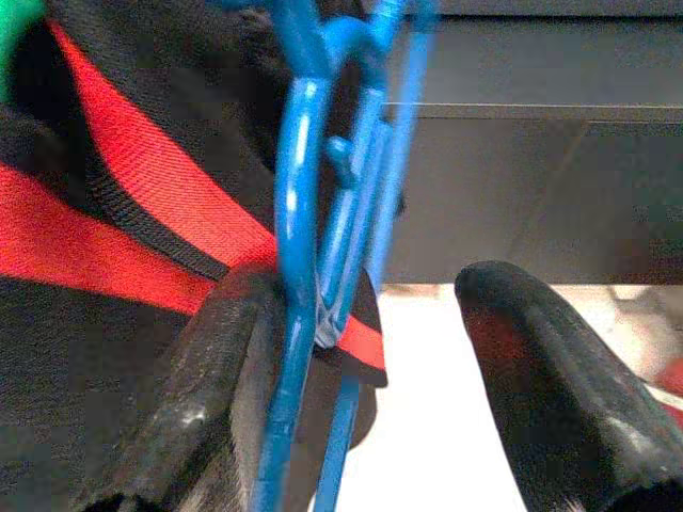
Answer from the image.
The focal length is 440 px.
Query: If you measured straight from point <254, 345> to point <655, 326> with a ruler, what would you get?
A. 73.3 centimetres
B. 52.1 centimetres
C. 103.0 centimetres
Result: C. 103.0 centimetres
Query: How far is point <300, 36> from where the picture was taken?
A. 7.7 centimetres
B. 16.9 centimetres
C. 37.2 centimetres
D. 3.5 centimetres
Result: A. 7.7 centimetres
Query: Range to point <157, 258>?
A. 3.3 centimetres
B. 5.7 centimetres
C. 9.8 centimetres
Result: C. 9.8 centimetres
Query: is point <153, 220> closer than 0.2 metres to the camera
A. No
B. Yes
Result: B. Yes
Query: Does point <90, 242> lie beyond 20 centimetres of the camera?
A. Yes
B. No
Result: B. No
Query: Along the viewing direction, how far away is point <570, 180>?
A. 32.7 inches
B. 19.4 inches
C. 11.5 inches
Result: B. 19.4 inches
